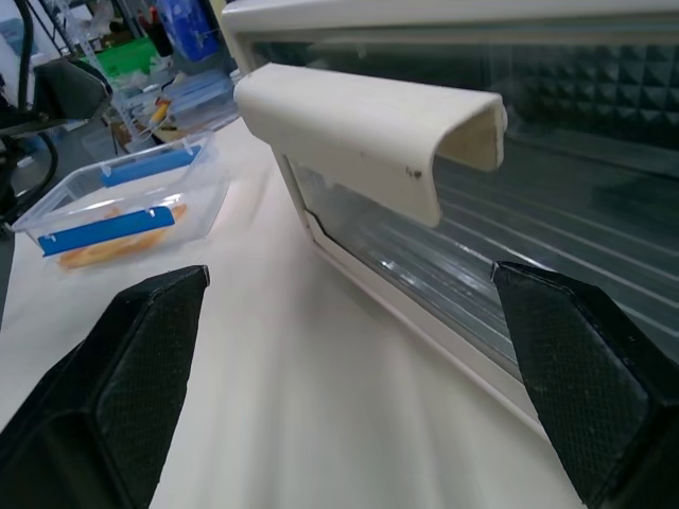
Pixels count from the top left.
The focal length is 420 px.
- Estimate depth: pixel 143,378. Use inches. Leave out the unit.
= 2.7
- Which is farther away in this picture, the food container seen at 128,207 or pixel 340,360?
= food container seen at 128,207
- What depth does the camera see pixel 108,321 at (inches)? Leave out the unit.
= 2.8
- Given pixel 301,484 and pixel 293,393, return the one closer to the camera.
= pixel 301,484
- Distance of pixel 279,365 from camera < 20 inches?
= Yes.
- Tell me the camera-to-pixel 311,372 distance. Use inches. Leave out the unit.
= 10.2
